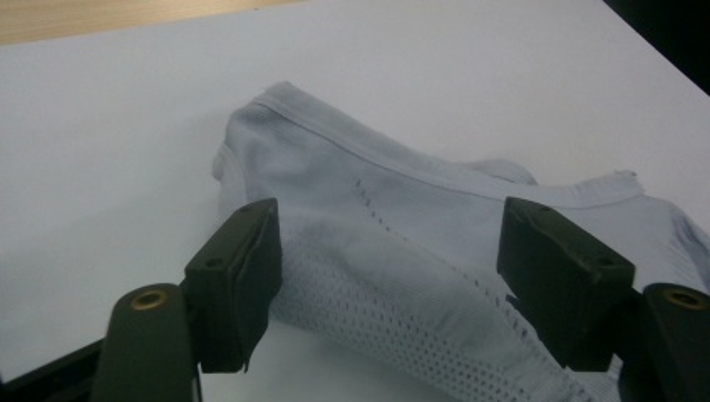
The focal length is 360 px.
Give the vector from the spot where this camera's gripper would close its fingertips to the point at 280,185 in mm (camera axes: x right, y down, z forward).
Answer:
(-47, -16, 71)

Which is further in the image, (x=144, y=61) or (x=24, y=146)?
(x=144, y=61)

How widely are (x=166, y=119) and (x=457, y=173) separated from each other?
0.172m

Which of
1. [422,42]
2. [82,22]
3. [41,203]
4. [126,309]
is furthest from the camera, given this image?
[422,42]

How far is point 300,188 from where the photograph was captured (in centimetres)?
18.8

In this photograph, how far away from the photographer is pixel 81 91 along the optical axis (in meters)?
0.199

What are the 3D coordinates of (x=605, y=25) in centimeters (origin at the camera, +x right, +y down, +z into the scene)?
(28.0, -19.6, 40.4)

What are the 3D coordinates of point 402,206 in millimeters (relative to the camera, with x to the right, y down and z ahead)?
(26, 3, 203)

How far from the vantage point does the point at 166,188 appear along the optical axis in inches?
7.35

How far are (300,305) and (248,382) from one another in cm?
5.3

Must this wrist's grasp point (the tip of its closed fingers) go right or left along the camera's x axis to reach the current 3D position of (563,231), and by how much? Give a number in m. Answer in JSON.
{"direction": "right", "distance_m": 0.037}

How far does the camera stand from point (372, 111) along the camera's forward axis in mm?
249

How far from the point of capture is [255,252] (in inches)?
3.13

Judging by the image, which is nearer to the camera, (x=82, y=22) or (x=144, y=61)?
(x=144, y=61)

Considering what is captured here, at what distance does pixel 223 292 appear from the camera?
6.8 cm

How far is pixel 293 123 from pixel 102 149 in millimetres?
100

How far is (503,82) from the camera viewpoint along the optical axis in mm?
303

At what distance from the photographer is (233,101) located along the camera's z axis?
8.76 inches

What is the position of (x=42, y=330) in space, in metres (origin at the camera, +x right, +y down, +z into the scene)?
(-0.127, 0.052, 0.146)

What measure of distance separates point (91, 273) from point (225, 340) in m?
0.129

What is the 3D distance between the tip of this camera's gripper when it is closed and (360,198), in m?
0.086

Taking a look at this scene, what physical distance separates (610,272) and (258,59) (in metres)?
0.235

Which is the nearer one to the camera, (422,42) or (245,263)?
(245,263)

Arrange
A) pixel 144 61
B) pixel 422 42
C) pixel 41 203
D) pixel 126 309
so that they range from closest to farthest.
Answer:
1. pixel 126 309
2. pixel 41 203
3. pixel 144 61
4. pixel 422 42

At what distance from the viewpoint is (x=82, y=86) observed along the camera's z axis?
0.659 ft

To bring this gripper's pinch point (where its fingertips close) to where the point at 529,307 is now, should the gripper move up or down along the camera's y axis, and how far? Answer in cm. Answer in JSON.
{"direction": "down", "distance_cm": 1.8}

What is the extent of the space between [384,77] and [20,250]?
229 mm
